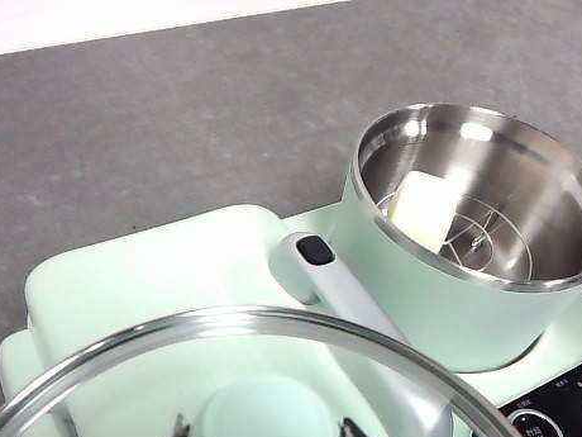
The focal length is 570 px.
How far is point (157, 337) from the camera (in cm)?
17.8
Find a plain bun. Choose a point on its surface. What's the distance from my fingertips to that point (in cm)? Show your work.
Where the fingertips would meet: at (266, 420), depth: about 13.3 cm
Plain bun: at (421, 209), depth: about 35.0 cm
Forward = object depth - fingertip depth = 35.0 - 13.3 = 21.7 cm
Right of the fingertips: about 9.5 cm
Down from the fingertips: about -8.5 cm
Straight-line distance = sqrt(forward^2 + right^2 + down^2) = sqrt(21.7^2 + 9.5^2 + (-8.5)^2) = 25.2 cm
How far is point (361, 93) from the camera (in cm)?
63.9
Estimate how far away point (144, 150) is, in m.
0.536
